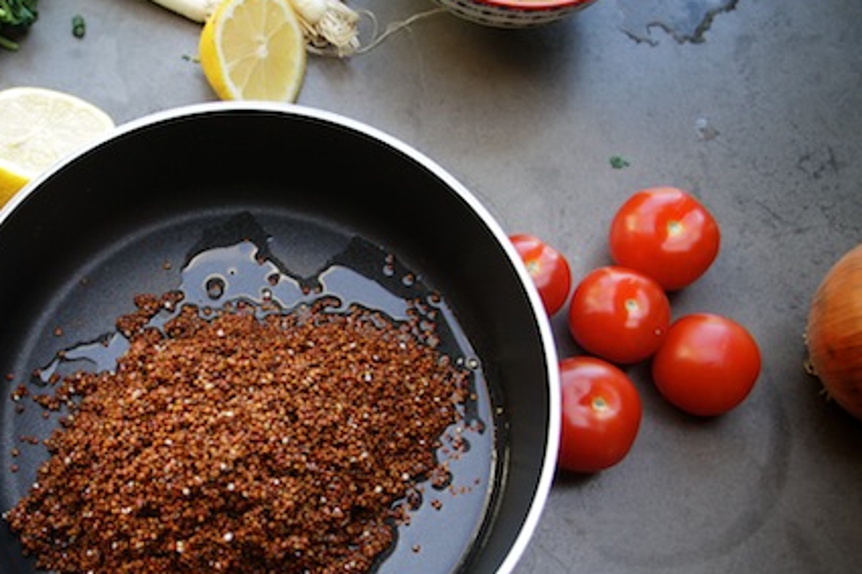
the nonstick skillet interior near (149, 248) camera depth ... 55 cm
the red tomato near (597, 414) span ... 5 cm
